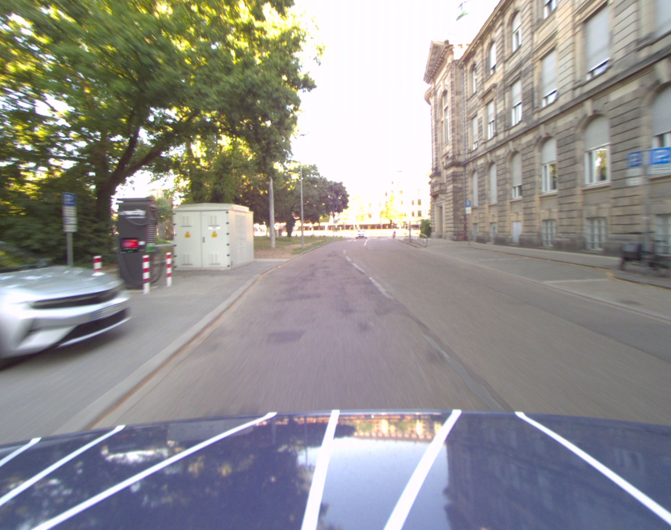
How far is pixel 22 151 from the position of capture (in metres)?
10.9

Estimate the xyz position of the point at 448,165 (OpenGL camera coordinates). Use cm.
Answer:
(1122, 997, -3465)

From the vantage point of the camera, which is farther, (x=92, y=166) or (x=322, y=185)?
(x=322, y=185)

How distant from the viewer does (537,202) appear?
63.2 feet

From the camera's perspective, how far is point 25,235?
10049 millimetres

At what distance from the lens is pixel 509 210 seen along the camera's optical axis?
22725 millimetres

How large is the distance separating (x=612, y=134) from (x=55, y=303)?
1767cm

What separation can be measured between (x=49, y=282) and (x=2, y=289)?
0.60 meters

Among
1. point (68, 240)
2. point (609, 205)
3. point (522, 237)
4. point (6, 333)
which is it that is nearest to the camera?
point (6, 333)

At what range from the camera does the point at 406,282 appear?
1111 cm

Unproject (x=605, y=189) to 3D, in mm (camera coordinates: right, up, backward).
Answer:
(10996, 3104, -14299)

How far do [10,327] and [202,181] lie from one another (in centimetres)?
2116

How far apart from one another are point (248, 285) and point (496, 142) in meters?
20.8

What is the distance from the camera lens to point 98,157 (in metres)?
13.9

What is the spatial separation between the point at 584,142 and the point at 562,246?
15.6 ft

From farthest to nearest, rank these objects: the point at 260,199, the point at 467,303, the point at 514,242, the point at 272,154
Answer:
the point at 260,199 → the point at 514,242 → the point at 272,154 → the point at 467,303

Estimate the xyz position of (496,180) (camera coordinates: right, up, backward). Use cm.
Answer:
(1146, 608, -2493)

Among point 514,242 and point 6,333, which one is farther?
point 514,242

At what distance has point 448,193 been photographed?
104ft

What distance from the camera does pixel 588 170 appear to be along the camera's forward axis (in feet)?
50.9

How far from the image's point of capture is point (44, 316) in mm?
3989

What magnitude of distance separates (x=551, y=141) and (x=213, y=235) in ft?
57.0

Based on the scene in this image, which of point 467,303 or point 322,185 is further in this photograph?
point 322,185
